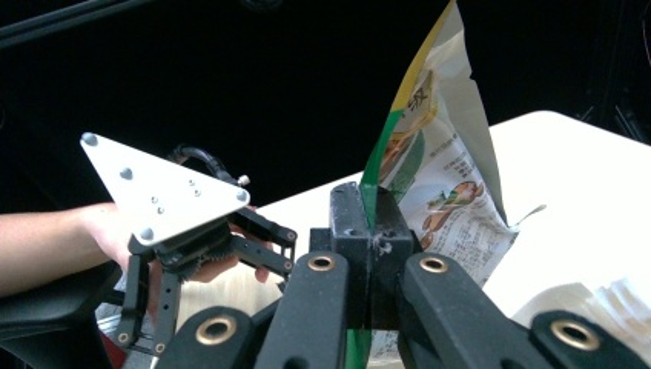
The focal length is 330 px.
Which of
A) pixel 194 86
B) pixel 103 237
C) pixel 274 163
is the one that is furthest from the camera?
pixel 274 163

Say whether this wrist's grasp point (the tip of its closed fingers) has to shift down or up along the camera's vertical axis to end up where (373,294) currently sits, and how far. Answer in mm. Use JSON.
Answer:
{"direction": "down", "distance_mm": 18}

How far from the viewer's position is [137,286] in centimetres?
20.1

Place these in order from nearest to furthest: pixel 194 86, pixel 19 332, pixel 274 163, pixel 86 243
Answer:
pixel 86 243
pixel 19 332
pixel 194 86
pixel 274 163

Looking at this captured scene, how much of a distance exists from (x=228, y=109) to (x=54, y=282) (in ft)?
2.38

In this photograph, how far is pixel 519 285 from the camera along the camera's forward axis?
0.29 meters

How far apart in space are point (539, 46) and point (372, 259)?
4.210 ft

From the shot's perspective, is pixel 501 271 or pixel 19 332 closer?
pixel 501 271

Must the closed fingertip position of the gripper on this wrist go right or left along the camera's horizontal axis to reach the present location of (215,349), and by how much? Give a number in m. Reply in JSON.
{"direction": "left", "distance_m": 0.025}

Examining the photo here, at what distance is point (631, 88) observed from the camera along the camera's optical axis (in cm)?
112.3

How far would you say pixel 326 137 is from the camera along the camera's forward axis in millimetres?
1086

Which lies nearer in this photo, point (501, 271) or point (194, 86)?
point (501, 271)

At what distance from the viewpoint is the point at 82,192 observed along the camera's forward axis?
3.570 feet

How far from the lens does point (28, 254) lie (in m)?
0.31

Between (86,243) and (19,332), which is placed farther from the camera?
(19,332)

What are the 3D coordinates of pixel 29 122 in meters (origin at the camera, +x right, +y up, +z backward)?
(-0.850, 0.183, -0.954)

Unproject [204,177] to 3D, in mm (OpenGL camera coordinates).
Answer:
(-68, 5, -189)

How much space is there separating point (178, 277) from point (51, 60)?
0.99 meters

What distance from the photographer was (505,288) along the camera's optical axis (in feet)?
0.95

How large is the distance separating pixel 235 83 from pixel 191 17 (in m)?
0.20

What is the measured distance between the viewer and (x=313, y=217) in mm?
452

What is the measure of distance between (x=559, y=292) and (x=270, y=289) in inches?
11.61

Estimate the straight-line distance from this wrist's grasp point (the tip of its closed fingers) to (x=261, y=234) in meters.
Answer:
0.16

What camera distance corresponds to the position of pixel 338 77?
996 mm

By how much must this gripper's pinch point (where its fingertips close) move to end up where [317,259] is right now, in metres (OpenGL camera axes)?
(-0.011, -0.008, 0.038)

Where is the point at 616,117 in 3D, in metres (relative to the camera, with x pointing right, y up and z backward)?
(1.039, 0.243, -1.178)

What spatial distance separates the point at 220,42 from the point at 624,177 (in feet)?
2.96
